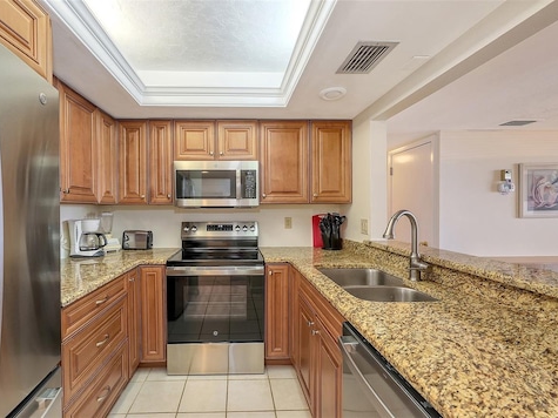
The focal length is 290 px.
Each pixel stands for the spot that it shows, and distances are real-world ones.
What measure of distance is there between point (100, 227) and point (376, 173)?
2401 millimetres

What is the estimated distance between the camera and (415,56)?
1.66 m

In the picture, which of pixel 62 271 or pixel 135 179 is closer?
pixel 62 271

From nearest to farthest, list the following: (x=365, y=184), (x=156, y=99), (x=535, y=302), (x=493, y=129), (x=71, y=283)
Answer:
(x=535, y=302), (x=71, y=283), (x=156, y=99), (x=365, y=184), (x=493, y=129)

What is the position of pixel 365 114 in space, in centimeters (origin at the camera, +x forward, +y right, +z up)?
(252, 70, 78)

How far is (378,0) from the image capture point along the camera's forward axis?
119 centimetres

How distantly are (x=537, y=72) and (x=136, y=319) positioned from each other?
339cm

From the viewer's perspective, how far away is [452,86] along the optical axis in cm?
242

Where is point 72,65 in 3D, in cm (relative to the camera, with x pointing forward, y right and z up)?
(150, -116, 81)

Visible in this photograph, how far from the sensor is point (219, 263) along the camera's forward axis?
2.22 metres

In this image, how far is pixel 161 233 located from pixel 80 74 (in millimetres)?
1571

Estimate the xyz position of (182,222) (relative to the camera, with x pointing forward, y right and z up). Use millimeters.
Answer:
(2760, -959, -133)

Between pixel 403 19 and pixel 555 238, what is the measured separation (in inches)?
169

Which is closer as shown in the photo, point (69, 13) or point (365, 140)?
point (69, 13)

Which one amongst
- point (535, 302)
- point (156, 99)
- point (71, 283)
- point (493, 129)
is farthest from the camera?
point (493, 129)

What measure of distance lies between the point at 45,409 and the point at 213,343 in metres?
1.39

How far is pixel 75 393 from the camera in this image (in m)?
1.27

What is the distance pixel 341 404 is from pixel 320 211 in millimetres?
1945

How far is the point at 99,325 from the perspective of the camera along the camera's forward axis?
5.00 ft

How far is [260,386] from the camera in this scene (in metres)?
2.11

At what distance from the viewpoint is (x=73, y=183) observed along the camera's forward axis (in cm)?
180

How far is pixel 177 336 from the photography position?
7.14 ft

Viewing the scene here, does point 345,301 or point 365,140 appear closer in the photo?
point 345,301
